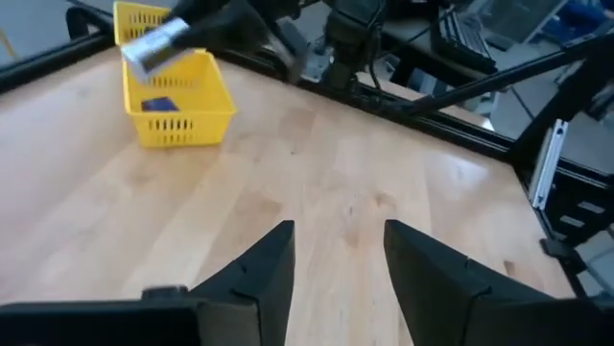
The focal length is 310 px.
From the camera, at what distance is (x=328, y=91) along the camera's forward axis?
559 millimetres

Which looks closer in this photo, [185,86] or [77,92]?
[77,92]

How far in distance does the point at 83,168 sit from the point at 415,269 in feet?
1.144

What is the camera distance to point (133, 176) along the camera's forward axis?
1.061 ft

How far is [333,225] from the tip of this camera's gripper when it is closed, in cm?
24.4

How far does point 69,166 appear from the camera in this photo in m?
0.311

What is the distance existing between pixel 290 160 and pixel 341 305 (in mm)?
196

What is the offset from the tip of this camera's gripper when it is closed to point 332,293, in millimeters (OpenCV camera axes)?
(11, 90, 179)

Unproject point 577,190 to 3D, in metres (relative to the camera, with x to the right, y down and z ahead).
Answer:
(0.500, 0.027, 0.574)

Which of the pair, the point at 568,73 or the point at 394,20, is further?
the point at 394,20

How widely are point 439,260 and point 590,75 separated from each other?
1.892ft

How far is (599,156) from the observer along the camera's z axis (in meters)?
2.789

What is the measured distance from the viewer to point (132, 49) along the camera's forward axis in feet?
0.865

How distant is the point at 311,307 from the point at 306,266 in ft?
0.131

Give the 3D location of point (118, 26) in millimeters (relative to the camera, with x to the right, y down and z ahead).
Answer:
(-267, -209, 429)

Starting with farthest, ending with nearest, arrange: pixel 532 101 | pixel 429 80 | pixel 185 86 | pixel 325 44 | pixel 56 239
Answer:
pixel 532 101 → pixel 429 80 → pixel 325 44 → pixel 185 86 → pixel 56 239

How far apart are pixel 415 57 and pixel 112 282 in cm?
76.6

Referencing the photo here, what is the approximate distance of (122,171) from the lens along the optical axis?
324mm

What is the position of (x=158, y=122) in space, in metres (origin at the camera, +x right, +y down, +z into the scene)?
(-0.161, -0.057, 0.330)

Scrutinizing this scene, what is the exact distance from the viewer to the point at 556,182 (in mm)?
572

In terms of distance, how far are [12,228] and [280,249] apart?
29.5cm

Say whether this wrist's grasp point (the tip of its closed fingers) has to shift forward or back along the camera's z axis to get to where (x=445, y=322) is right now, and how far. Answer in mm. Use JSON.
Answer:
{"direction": "back", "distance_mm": 43}

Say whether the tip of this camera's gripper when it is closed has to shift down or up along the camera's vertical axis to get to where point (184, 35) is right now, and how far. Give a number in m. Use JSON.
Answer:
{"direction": "up", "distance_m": 0.146}

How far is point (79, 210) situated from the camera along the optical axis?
28.1cm

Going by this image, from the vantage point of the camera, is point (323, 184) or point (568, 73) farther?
point (568, 73)

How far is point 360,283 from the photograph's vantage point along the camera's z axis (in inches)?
12.03

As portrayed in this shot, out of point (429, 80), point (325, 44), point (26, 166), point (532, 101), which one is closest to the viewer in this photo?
point (26, 166)
